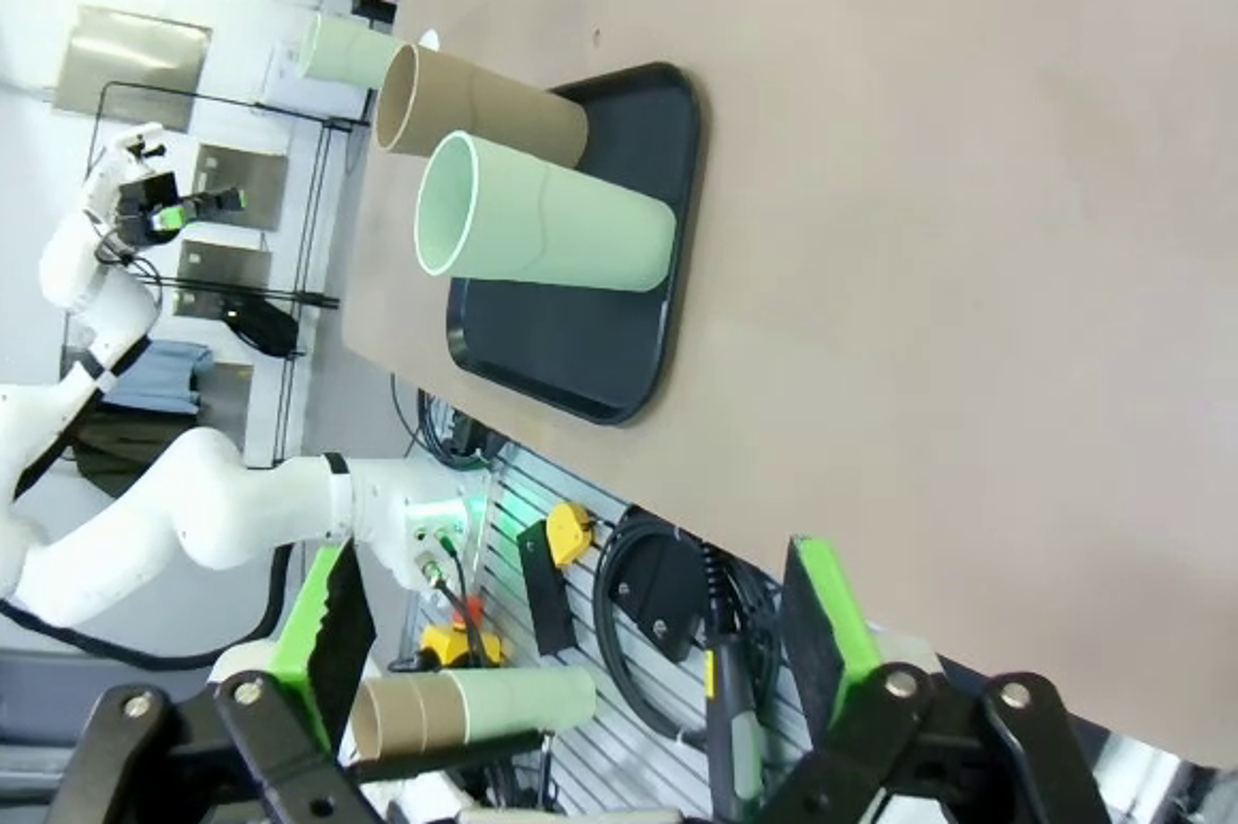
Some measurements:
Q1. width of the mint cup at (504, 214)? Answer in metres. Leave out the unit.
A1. 0.071

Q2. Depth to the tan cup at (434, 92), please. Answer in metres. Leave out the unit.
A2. 0.531

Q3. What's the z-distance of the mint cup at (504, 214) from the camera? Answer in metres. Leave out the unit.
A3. 0.429

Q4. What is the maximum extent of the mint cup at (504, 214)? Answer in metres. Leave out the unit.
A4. 0.168

